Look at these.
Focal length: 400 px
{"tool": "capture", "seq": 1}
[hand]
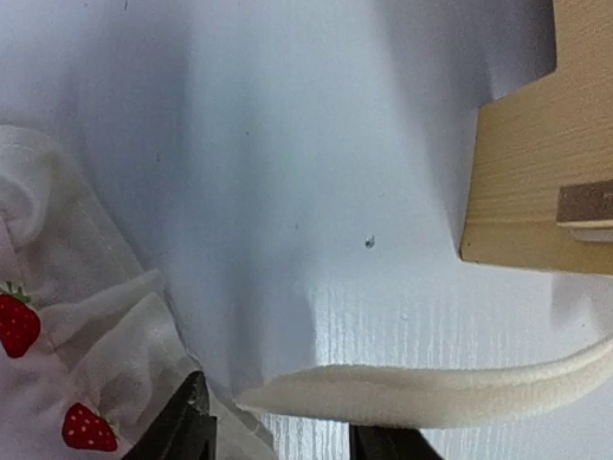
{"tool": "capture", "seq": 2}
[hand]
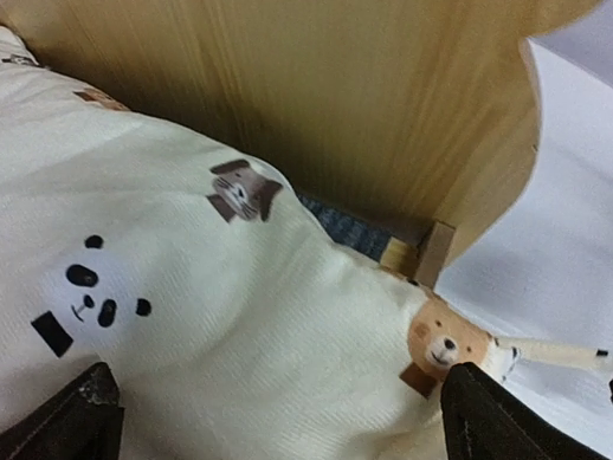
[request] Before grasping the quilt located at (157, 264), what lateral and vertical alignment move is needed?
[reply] 37mm left, 20mm up.
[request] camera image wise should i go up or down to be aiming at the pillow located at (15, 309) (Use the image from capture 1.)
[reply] Up.
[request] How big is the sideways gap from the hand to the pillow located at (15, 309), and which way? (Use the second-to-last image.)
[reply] 73mm left.
